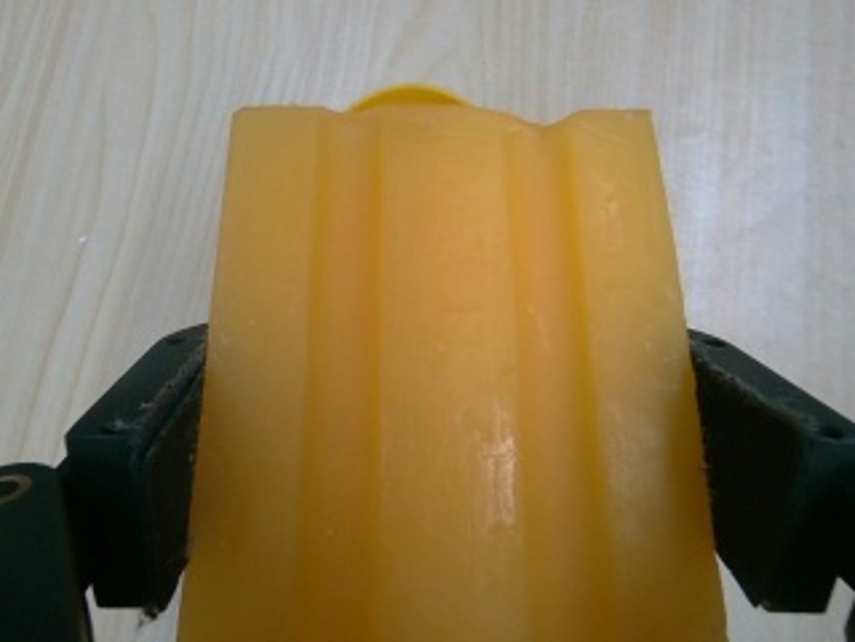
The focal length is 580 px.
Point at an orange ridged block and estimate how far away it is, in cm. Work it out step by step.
Position in the image: (452, 490)
Opposite edges: (207, 374), (690, 374)
Span in the image = 690 − 207 = 483 px
Real span ≈ 6.5 cm
Distance from the camera = focal length × real span ÷ span in the image = 580 × 6.5 ÷ 483 = 7.8 cm
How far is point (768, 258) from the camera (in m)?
0.195
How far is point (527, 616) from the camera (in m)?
0.070
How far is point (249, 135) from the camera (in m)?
0.086
